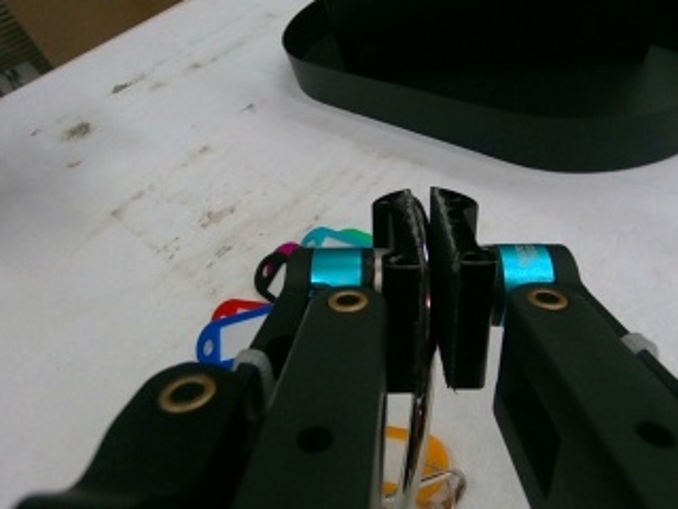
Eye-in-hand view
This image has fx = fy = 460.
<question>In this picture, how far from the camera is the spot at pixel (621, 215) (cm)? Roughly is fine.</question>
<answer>19</answer>
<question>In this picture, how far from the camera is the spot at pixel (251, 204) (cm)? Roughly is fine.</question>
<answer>26</answer>
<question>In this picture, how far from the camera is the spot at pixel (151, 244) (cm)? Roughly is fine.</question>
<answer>26</answer>
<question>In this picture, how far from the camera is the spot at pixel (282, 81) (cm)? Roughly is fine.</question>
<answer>36</answer>
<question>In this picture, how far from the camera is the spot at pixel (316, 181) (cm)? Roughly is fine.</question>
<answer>26</answer>
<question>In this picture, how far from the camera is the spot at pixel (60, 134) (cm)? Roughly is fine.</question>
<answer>40</answer>
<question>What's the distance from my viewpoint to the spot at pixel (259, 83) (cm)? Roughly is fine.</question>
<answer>37</answer>
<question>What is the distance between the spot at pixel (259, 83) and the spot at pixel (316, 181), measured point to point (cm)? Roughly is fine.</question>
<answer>15</answer>
